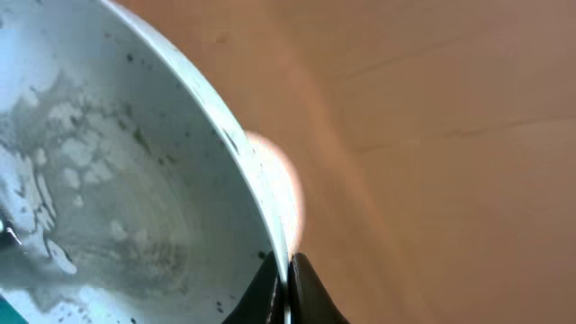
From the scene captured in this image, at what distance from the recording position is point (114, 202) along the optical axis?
0.404ft

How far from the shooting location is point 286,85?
17.27 inches

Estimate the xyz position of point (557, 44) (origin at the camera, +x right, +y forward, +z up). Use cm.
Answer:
(30.0, 31.9, 12.8)

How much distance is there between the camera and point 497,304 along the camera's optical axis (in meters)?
0.64

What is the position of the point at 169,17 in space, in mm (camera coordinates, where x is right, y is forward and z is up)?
(-126, 316, 156)

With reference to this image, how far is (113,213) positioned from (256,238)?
2.69 inches

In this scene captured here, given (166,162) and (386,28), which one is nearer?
(166,162)

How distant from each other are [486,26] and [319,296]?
40.3 centimetres

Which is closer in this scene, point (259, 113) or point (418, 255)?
point (259, 113)

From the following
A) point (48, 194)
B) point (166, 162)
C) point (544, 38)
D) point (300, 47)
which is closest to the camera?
point (166, 162)

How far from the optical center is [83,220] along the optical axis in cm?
13.2

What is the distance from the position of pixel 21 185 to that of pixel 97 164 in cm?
5.0

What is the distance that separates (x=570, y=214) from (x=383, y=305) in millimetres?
334

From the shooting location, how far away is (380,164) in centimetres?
54.7

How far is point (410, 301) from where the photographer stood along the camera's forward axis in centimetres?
65.3

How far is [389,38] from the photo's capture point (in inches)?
15.75

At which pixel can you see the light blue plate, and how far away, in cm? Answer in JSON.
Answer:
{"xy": [108, 180], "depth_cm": 12.0}

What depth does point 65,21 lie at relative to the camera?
101 millimetres
